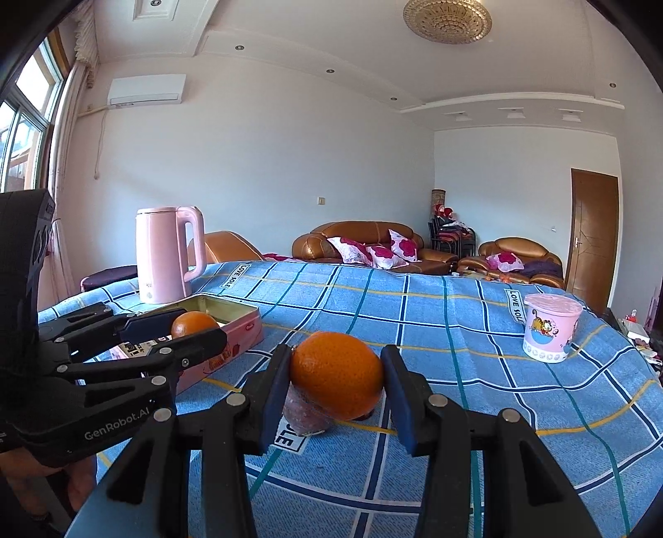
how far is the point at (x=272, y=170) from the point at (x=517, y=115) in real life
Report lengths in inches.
145.1
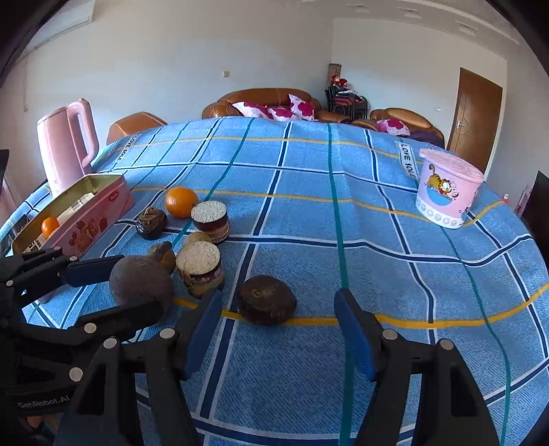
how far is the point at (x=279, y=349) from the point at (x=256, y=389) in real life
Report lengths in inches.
1.2
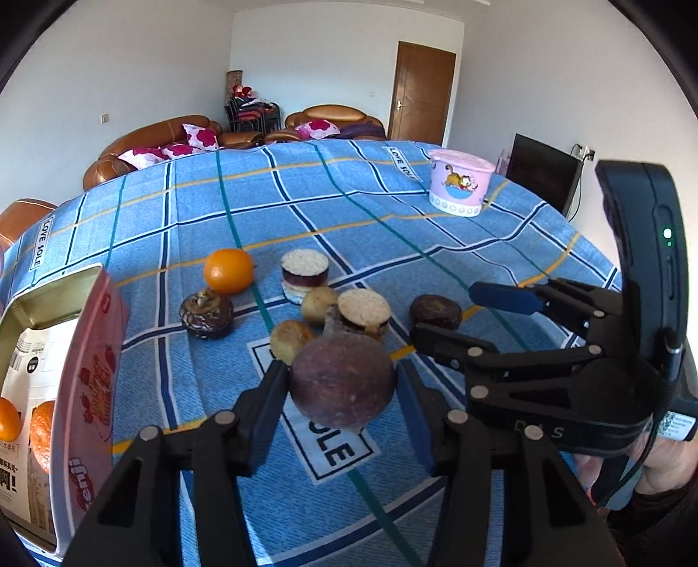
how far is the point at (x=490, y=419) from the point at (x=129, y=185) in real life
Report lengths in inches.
17.9
